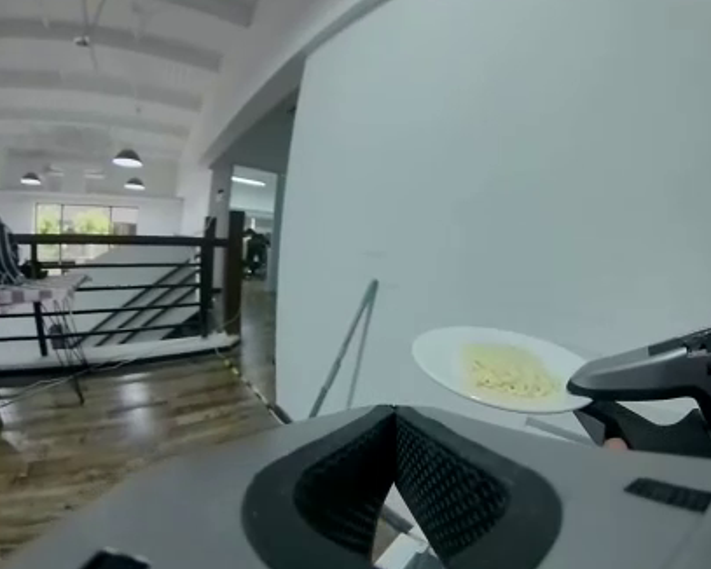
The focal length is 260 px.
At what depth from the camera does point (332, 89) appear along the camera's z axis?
1053mm

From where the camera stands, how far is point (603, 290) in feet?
1.260

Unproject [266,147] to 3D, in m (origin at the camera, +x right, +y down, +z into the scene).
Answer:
(-1.195, -1.778, 3.179)

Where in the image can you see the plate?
[500, 367]

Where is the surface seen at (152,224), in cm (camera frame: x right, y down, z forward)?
(-347.2, -99.3, 394.6)

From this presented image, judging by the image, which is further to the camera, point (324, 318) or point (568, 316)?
point (324, 318)

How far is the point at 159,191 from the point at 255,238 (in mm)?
1994

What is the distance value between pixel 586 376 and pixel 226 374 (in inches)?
88.16

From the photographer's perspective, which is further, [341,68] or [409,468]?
[341,68]

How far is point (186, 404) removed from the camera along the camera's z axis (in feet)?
4.932

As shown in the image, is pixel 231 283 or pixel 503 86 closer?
pixel 503 86

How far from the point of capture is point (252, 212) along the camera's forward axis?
427.2 cm

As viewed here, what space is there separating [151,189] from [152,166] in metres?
0.393

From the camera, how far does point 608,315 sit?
0.376m

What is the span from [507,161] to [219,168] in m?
4.288

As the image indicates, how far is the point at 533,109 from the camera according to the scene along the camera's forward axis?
1.504ft

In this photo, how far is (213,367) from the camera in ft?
6.580

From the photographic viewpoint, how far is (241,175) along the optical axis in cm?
401.9
